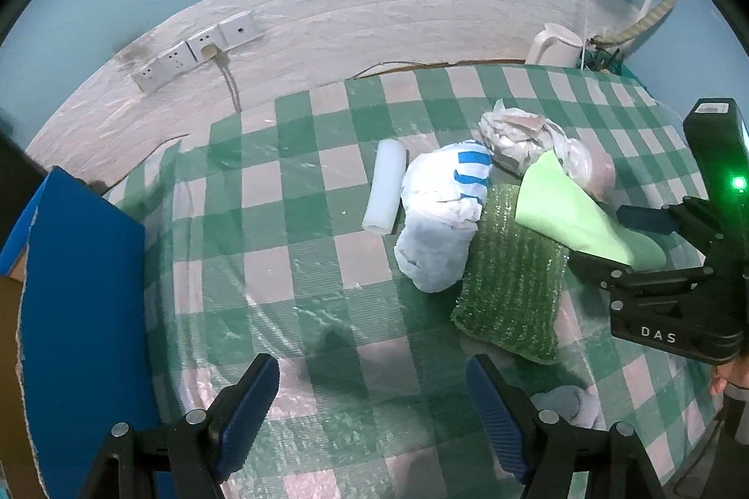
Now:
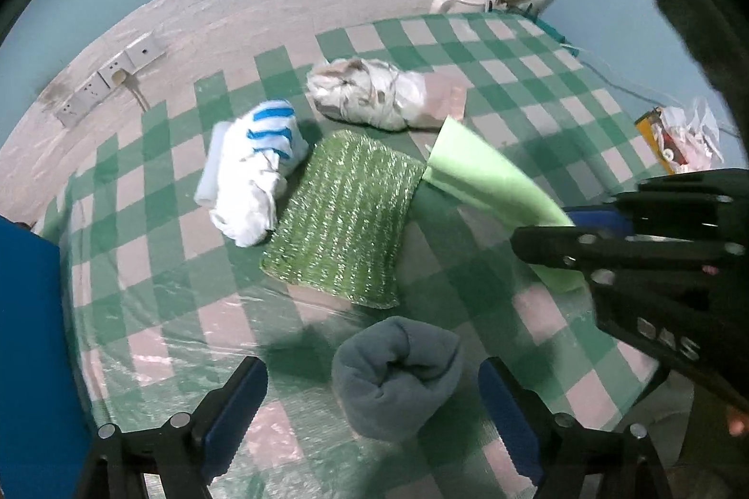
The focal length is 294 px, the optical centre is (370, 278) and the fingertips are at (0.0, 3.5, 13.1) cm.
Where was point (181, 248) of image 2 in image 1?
[337, 273]
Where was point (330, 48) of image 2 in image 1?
[490, 86]
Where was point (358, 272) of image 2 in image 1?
[537, 333]
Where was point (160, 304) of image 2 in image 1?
[306, 333]
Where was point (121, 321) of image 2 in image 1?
[247, 342]
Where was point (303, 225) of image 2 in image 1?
[490, 280]
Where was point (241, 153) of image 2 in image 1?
[442, 194]
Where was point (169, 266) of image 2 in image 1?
[320, 291]
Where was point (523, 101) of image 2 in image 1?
[642, 179]
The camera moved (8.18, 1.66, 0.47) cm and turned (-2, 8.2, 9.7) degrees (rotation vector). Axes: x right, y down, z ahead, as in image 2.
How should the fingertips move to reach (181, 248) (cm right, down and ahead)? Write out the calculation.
In image 1: (337, 273)
Lens distortion: too large to triangulate
Estimated depth ≈ 16.7 cm
Right of the camera ≈ -12.8 cm
Down from the camera ≈ -2.0 cm
From the fingertips = (right, down, depth) − fingertips = (-12.8, -2.0, 16.7) − (0.0, 3.5, 13.1) = (-12.8, -5.5, 3.6) cm
If I closed now, would that point be between the fingertips? no
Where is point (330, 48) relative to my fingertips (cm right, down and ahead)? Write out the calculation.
In image 1: (490, 86)
Lens distortion: too large to triangulate
Estimated depth ≈ 20.5 cm
Right of the camera ≈ -3.7 cm
Down from the camera ≈ -20.9 cm
From the fingertips = (right, down, depth) − fingertips = (-3.7, -20.9, 20.5) − (0.0, 3.5, 13.1) = (-3.7, -24.4, 7.4) cm
If I closed now, would that point be between the fingertips? no
